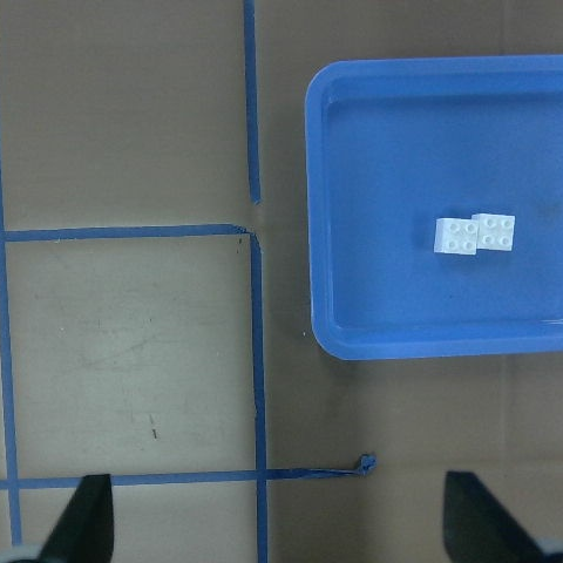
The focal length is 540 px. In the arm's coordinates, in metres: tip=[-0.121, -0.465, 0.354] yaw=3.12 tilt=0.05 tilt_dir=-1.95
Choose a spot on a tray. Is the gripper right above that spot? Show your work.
Tray: pixel (416, 141)
Going straight down, the gripper lands at: (246, 319)
Offset right in the picture: about 0.161 m
Offset up in the picture: about 0.168 m
Picture right, in the arm's axes = (cos(yaw), sin(yaw)) = (cos(3.12), sin(3.12)) = (-1.000, 0.022)
Picture up, in the arm's axes = (-sin(yaw), cos(yaw)) = (-0.022, -1.000)
Move = offset right * picture right + offset up * picture up = 0.161 * (-1.000, 0.022) + 0.168 * (-0.022, -1.000) = (-0.165, -0.164) m
Goal = tip + move = (-0.121, -0.465) + (-0.165, -0.164) = (-0.286, -0.629) m
Distance to move = sqrt((-0.165)^2 + (-0.164)^2) = 0.233 m
Lined up (within 0.02 m)? 0.233 >= 0.02, so no
